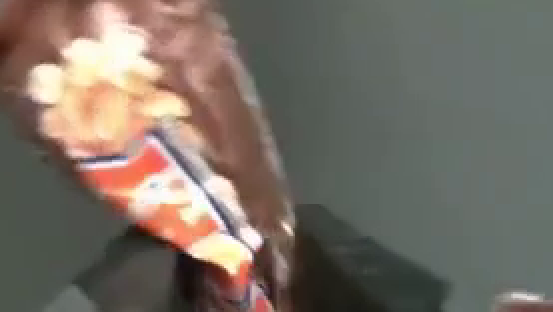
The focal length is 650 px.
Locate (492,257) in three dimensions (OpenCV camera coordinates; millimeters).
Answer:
(72, 34, 234)

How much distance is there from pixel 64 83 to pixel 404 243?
0.173m

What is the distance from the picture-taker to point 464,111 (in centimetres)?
26.5

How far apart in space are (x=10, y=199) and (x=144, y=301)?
0.627ft

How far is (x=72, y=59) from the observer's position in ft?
0.280

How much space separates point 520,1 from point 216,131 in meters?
0.238

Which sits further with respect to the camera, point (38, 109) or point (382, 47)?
point (382, 47)

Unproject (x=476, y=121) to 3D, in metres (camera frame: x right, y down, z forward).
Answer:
(0.075, -0.014, 0.262)

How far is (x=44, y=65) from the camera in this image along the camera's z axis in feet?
0.277

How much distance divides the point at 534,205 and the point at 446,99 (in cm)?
5.1

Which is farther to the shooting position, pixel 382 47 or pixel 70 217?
pixel 382 47

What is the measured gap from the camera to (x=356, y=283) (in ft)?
0.261

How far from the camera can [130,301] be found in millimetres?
72

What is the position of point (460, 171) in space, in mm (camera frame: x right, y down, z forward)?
(66, 5, 251)

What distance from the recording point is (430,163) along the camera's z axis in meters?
0.253

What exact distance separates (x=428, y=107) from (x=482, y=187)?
3.8cm

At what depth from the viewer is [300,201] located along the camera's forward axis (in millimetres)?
244

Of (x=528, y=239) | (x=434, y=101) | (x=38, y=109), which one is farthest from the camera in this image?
(x=434, y=101)

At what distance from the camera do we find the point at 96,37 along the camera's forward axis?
3.43 inches

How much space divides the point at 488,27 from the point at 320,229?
217 millimetres

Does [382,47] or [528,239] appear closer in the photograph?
[528,239]

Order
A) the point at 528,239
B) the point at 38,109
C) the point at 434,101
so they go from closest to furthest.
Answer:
the point at 38,109 → the point at 528,239 → the point at 434,101

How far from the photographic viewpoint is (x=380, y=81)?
27.2 cm
